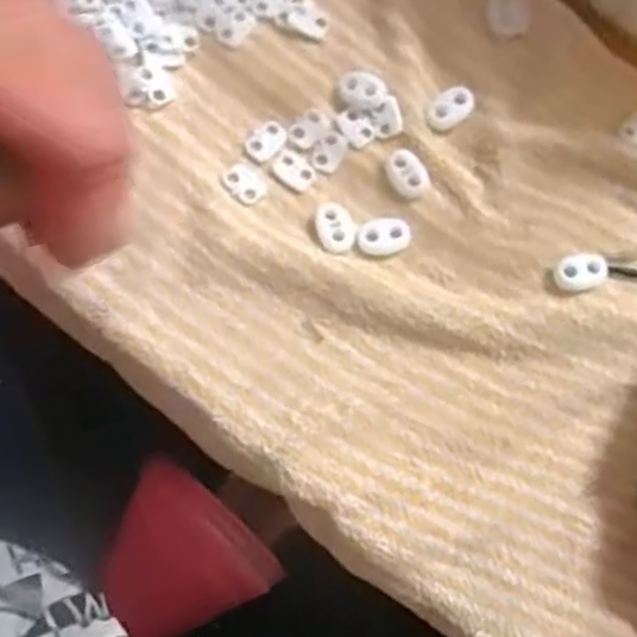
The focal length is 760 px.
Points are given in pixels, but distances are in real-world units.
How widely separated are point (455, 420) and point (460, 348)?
1.18 inches

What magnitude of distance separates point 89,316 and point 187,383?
0.051 metres

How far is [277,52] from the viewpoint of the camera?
13.90 inches

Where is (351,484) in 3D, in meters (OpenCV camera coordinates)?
(0.014, 0.068, 0.305)

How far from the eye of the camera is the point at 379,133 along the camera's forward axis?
34.0 centimetres

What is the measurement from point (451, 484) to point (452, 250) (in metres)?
0.100

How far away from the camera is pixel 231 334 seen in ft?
1.062

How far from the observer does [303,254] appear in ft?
1.050

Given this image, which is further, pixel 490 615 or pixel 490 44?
pixel 490 44

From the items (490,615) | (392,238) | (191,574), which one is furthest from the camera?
(191,574)

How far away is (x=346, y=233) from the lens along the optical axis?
0.325 metres

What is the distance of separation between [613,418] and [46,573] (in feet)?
0.887

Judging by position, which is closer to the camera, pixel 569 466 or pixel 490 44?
pixel 569 466

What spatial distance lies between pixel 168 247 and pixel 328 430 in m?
0.103

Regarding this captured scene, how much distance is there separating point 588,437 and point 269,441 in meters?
0.133

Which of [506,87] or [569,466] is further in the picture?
[506,87]

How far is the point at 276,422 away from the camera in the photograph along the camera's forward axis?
1.023 ft

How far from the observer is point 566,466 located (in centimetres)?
30.3

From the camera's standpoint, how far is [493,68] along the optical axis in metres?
0.344

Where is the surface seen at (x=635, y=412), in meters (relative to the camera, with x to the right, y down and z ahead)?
(0.133, 0.040, 0.307)

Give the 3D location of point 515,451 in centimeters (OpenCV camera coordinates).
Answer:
(8.2, 5.6, 30.8)

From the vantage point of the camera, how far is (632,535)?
296mm

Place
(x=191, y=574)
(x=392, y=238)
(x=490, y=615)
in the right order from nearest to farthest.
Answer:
(x=490, y=615), (x=392, y=238), (x=191, y=574)
